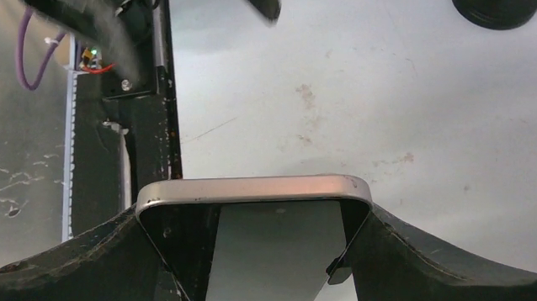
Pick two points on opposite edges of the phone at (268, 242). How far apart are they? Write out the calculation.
True size ~ 6.5 cm
Edge pixels: (155, 246), (351, 240)
Size in the image = sqrt((351 - 155)**2 + (246 - 240)**2) = 196 px
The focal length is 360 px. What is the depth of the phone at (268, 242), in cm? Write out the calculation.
Distance from the camera = focal length * true size / size in the image = 360 * 6.5 / 196 = 11.9 cm
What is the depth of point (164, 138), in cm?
44.7
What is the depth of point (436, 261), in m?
0.077
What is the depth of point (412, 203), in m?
0.408
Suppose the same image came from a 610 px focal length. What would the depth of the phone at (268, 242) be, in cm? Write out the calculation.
Distance from the camera = focal length * true size / size in the image = 610 * 6.5 / 196 = 20.2 cm
